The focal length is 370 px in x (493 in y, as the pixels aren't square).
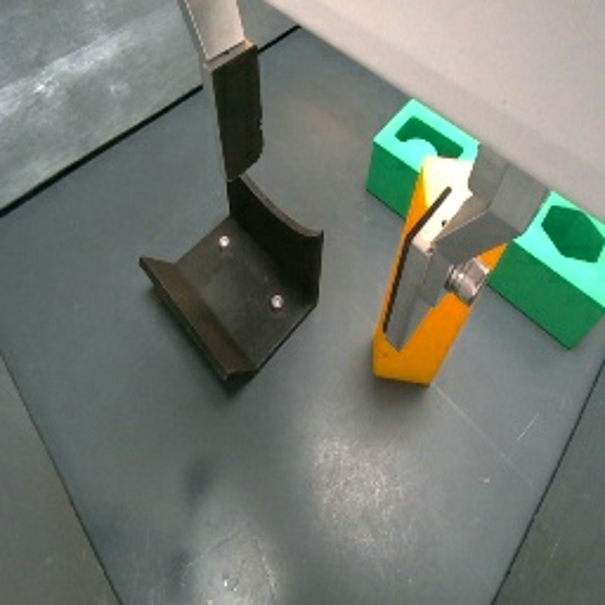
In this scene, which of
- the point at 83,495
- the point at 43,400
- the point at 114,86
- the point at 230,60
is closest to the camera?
the point at 230,60

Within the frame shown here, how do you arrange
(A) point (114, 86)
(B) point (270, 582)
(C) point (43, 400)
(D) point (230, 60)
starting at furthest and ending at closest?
(A) point (114, 86), (C) point (43, 400), (B) point (270, 582), (D) point (230, 60)

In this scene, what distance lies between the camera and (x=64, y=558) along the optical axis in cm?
23.3

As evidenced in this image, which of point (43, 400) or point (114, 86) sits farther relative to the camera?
point (114, 86)

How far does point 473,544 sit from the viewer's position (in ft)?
0.850

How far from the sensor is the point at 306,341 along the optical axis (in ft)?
1.078

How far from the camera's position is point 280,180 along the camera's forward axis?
1.370 feet

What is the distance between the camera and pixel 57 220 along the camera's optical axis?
38.7cm

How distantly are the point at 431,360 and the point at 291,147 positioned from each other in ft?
0.847

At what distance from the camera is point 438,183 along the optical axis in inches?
7.80

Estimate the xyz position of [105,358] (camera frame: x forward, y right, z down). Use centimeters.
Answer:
(31.9, -16.6, 3.6)

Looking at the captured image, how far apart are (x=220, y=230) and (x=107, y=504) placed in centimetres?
20.7

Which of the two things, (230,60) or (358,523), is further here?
(358,523)

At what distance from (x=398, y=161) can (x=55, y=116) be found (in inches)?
14.70

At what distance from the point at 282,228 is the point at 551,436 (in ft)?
0.830

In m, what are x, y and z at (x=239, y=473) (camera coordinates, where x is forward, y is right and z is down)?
(0.279, -0.042, 0.098)

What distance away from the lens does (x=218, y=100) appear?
138 millimetres

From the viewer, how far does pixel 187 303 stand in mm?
313

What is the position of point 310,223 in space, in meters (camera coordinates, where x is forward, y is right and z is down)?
(0.390, 0.016, -0.063)

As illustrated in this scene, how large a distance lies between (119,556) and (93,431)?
0.254ft

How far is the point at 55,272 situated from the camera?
0.358 metres

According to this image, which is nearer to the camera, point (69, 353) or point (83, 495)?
point (83, 495)

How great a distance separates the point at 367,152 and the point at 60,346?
356 millimetres
